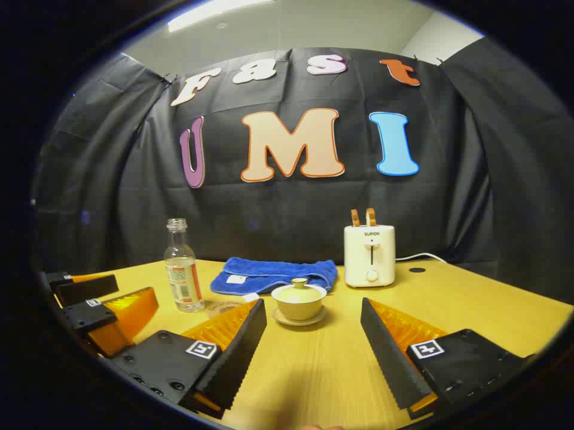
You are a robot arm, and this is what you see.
The estimated depth of the spot at pixel (409,128) from the camera is 55.9 centimeters.
The camera sees the spot at pixel (435,190) at a depth of 53.5 centimeters.
The camera sees the spot at pixel (303,180) at a depth of 65.8 centimeters.
The vector from the spot at pixel (471,203) to the spot at pixel (303,180) has a length of 70.0 centimeters.
The camera is separated from the spot at pixel (180,125) by 80.7 centimeters.
The estimated depth of the spot at pixel (233,172) from the camera is 71.3 centimeters.
Seen from the camera, the spot at pixel (192,120) lies at a depth of 77.8 centimeters.
Relative to the camera, the spot at pixel (471,203) sits at a depth of 49.5 centimeters.
